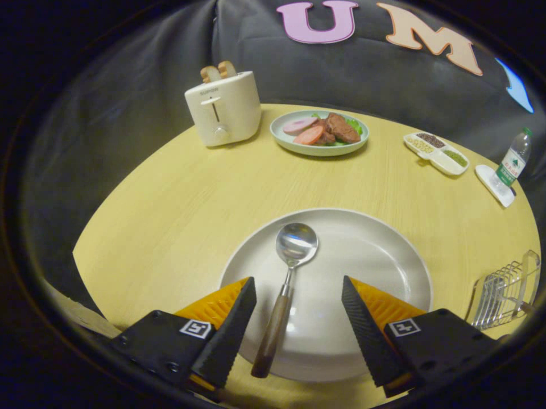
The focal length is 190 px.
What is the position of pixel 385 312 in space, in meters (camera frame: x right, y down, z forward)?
(0.061, 0.071, 0.074)

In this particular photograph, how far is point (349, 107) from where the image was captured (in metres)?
0.553

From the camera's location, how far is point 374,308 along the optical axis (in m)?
0.081

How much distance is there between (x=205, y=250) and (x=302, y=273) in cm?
13.0

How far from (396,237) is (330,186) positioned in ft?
0.459

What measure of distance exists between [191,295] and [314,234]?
0.566 feet

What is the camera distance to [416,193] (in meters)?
0.239

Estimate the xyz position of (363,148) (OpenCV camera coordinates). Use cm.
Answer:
(18.5, -13.8, 34.2)

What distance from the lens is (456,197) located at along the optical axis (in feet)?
0.696

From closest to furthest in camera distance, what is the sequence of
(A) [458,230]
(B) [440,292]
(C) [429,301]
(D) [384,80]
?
1. (C) [429,301]
2. (B) [440,292]
3. (A) [458,230]
4. (D) [384,80]

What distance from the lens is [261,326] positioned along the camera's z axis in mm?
143

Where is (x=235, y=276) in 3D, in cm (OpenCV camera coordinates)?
(-4.0, 8.3, 17.3)

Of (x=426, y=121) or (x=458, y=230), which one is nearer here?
(x=458, y=230)

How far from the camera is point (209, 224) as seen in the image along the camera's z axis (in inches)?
10.15

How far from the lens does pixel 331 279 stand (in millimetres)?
173

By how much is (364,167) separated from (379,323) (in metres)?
0.299

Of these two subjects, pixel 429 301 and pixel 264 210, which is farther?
pixel 264 210

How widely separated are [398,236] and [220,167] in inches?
12.94

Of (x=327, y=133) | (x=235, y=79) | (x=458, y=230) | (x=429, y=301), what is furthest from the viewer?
(x=327, y=133)

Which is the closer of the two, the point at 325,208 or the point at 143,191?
the point at 325,208

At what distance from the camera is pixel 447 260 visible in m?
0.154

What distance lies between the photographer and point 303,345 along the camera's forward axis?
0.417 ft

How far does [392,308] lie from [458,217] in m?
0.259
